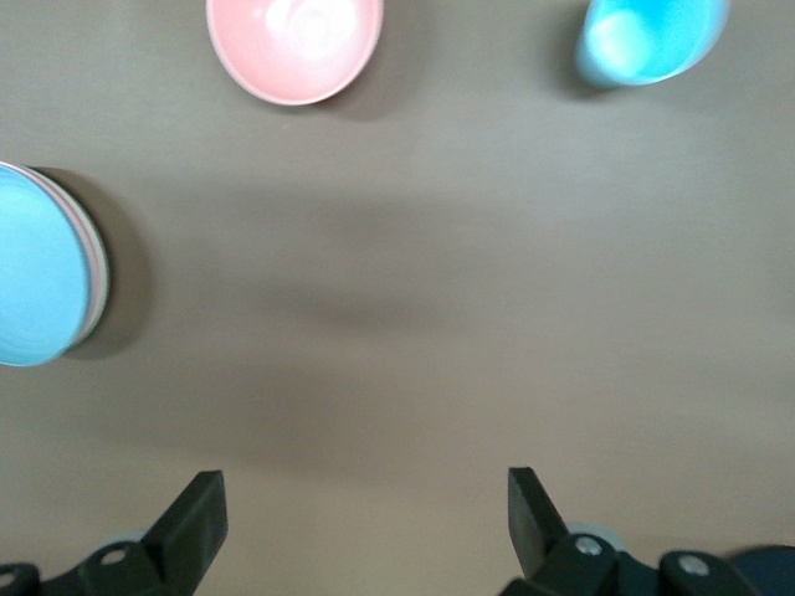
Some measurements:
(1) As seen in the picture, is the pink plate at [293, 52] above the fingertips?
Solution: yes
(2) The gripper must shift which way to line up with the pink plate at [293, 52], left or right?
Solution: left
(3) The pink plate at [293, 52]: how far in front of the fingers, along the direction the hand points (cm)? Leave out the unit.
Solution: 27.0
